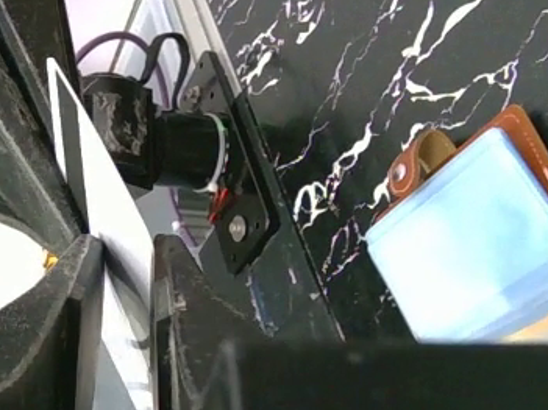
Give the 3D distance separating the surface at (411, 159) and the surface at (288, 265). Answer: roughly 159 mm
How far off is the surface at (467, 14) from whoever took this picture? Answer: roughly 348 mm
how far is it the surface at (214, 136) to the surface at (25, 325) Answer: roughly 443 mm
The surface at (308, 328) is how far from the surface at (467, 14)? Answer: roughly 212 mm
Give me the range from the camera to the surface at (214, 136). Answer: roughly 525 mm
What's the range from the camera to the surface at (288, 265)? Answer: roughly 471 mm
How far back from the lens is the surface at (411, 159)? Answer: roughly 336 mm
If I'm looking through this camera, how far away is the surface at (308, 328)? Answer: roughly 447 mm
